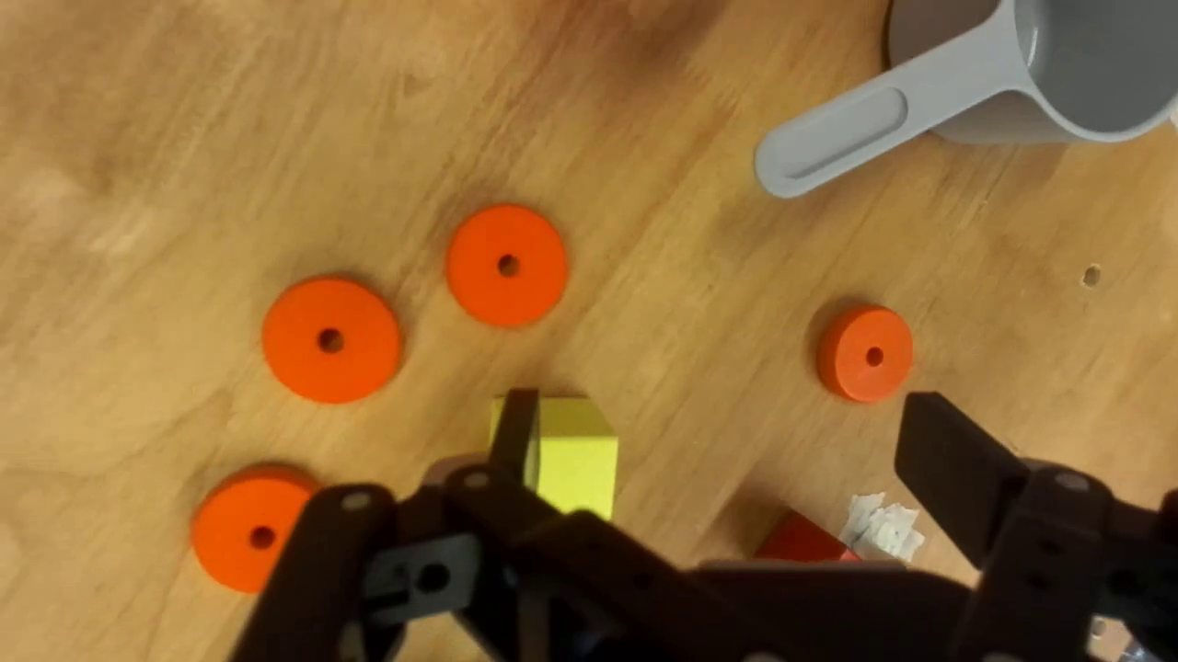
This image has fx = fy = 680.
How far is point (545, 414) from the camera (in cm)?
21.1
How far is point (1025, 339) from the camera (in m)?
0.287
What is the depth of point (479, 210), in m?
0.208
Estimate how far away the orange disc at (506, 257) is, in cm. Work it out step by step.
Actual span ≈ 3.6 cm
Opposite edges: (506, 205), (506, 325)
Span in the image = 325 − 205 = 120 px
Depth = focal length × actual span / span in the image = 680 × 3.6 / 120 = 20.4 cm
